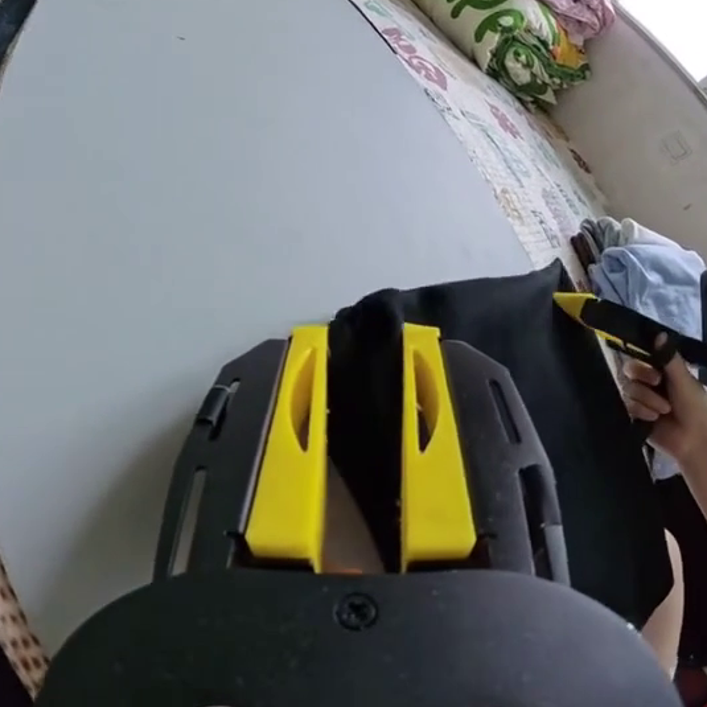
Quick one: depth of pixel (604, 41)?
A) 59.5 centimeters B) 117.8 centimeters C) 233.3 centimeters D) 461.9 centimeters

B)

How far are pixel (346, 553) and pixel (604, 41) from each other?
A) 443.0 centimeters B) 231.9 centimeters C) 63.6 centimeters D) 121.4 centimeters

B)

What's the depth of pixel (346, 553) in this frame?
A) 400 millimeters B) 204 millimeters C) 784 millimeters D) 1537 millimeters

B)

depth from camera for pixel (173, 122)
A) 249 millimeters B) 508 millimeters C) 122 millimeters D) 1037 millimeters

A)

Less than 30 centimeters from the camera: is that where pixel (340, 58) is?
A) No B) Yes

A)

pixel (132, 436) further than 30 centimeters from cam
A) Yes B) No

B)

